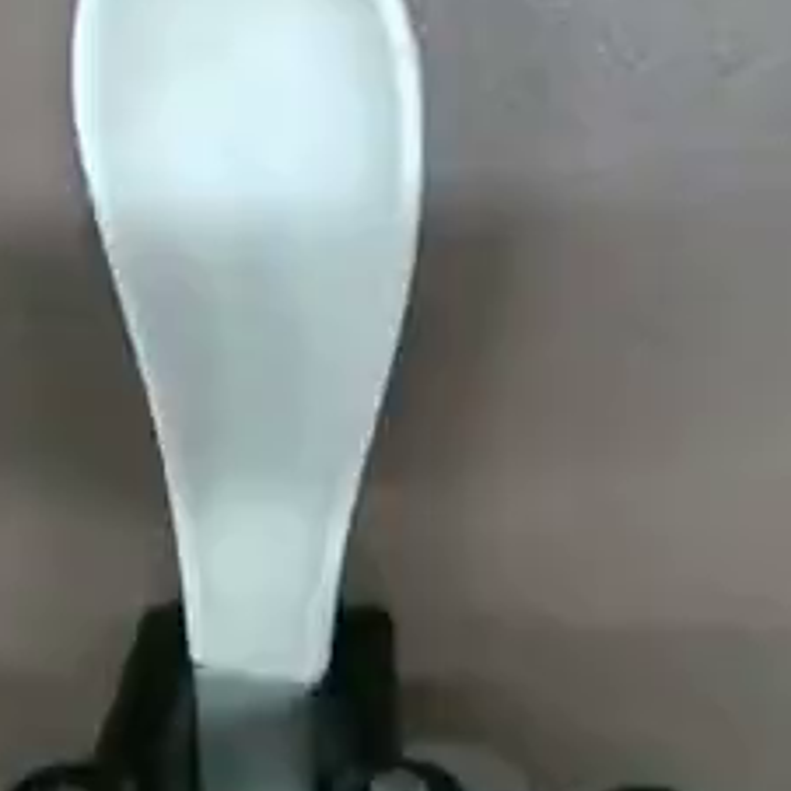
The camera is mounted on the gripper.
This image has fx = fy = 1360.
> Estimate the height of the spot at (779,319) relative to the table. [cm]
0.0
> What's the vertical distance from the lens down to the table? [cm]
15.1
